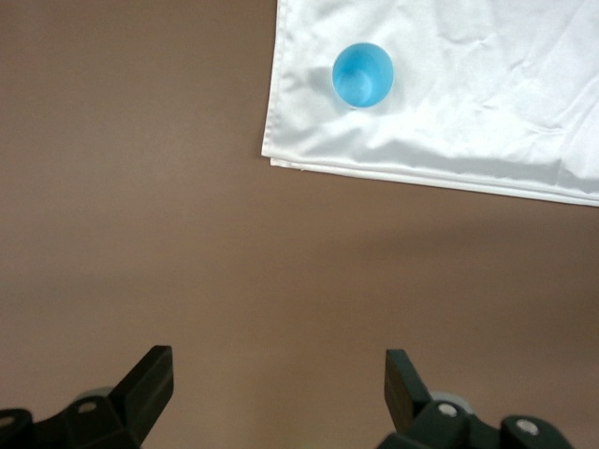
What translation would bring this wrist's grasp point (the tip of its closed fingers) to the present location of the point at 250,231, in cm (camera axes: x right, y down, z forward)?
(-6.9, -5.8, 38.9)

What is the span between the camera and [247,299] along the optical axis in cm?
57.3

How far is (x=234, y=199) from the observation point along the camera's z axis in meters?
0.544

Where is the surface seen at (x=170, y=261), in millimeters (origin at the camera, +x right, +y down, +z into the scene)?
(-204, 51, 561)

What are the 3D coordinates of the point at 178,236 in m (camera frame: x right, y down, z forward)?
(-0.190, 0.012, 0.554)

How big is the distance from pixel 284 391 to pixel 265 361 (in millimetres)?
63

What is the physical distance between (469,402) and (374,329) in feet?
0.699

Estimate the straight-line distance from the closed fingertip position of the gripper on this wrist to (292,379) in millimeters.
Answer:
473

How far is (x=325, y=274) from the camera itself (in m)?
0.566

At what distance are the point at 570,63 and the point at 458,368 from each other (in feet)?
1.602

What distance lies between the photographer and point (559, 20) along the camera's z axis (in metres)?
0.499

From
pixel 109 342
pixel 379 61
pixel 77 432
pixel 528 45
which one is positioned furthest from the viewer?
pixel 109 342

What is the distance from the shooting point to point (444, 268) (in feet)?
1.853

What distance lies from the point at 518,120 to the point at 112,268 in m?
0.651

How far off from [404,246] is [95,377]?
0.548 meters

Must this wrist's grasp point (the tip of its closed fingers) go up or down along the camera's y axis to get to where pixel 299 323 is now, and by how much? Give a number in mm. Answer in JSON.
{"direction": "down", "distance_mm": 89}

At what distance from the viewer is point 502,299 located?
57.4 centimetres

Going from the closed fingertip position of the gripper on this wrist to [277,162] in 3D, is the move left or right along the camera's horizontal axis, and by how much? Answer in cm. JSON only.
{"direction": "left", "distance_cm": 2.6}

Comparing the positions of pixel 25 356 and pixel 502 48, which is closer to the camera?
pixel 502 48

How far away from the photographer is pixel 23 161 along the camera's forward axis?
20.97 inches

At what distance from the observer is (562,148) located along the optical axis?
1.734 feet

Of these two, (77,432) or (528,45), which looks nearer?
(77,432)

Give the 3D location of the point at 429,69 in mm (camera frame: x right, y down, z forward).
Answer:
(179, -225, 510)

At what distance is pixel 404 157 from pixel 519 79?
196 mm

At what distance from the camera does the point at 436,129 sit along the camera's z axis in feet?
1.718

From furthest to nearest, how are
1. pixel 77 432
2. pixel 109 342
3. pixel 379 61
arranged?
1. pixel 109 342
2. pixel 379 61
3. pixel 77 432

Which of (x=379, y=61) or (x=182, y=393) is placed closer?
(x=379, y=61)
